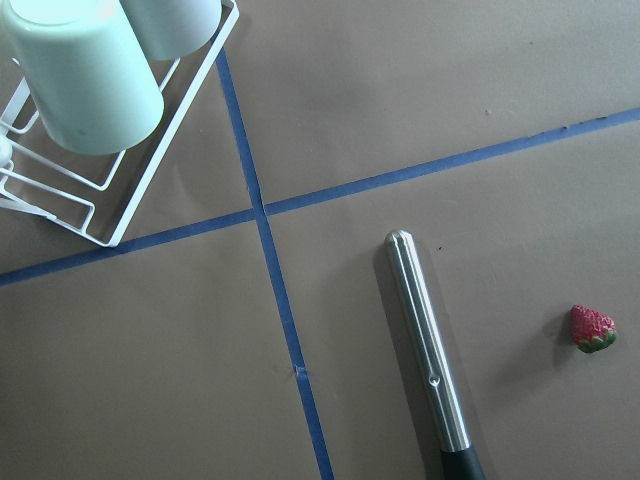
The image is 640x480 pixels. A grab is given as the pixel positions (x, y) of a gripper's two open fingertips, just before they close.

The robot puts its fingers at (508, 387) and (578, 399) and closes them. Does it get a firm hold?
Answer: No

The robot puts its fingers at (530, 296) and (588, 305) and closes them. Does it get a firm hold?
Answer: No

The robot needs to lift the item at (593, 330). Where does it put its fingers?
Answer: [[550, 310], [623, 335]]

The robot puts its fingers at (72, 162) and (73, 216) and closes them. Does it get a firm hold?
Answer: No

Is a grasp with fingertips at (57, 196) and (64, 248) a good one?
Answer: Yes

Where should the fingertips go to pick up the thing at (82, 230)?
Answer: [[32, 200], [113, 257]]

